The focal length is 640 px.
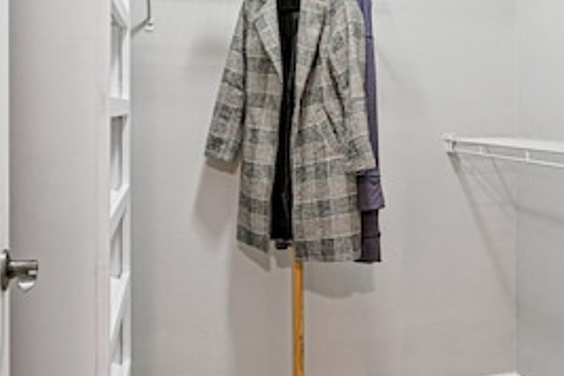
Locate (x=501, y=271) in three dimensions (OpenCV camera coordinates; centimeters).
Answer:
(84, 32, 237)

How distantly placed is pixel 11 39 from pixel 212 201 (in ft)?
3.78

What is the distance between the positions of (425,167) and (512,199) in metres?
0.37

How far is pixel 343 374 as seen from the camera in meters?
2.32

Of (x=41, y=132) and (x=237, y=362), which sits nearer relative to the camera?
(x=41, y=132)

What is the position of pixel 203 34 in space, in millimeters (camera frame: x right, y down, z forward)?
(-245, -509, 2135)

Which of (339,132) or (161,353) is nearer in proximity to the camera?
(339,132)

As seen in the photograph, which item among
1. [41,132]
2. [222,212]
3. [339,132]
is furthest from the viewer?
[222,212]

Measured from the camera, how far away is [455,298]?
2.36 meters

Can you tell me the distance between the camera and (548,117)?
210cm

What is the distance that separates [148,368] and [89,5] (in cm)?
142

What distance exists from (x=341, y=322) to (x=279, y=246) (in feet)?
1.50

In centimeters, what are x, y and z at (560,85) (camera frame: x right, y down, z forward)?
(94, -34, 201)

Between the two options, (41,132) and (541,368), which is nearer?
(41,132)

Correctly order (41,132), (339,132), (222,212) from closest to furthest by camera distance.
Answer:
(41,132), (339,132), (222,212)

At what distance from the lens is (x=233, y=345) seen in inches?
89.0

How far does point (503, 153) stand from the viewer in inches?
84.4

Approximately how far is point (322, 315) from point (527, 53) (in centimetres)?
120

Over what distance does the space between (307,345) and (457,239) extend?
650mm

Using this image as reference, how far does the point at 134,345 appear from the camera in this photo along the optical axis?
2.22 m

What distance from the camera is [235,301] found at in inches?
88.4

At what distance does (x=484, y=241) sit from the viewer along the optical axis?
7.70 feet

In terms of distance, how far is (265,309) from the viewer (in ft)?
7.42
